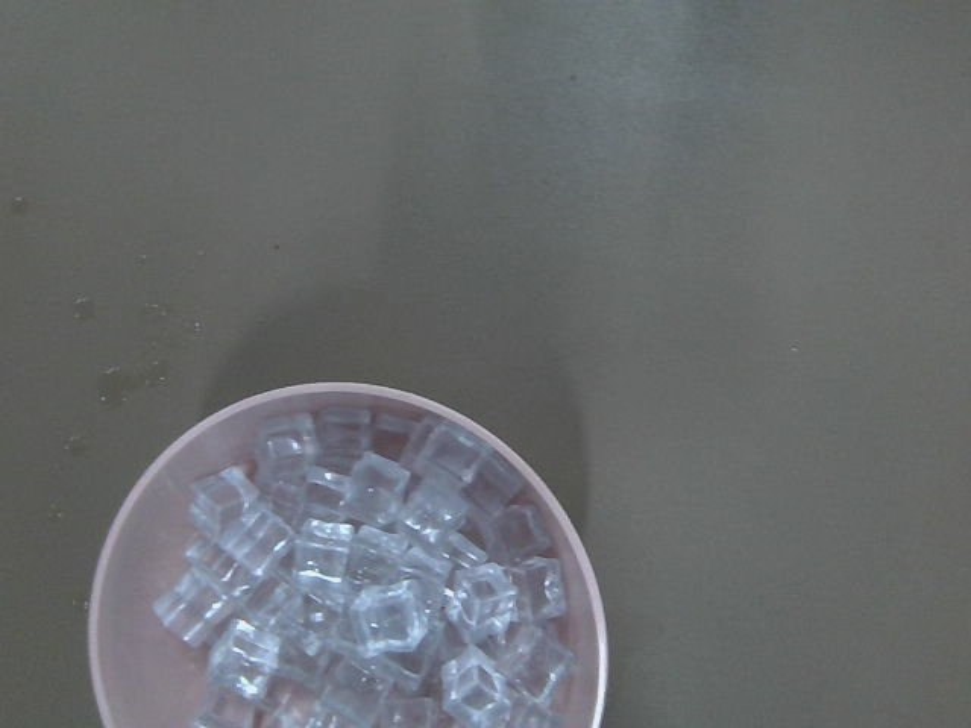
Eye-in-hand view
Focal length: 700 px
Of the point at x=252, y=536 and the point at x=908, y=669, the point at x=252, y=536 is higher.
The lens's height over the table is 35.5 cm.
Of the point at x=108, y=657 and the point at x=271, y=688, the point at x=271, y=688 is lower.
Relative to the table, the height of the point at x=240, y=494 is 5.6 cm.
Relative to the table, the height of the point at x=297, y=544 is 5.9 cm.
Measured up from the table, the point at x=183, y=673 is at 6.0 cm.
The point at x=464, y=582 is 5.6 cm above the table.
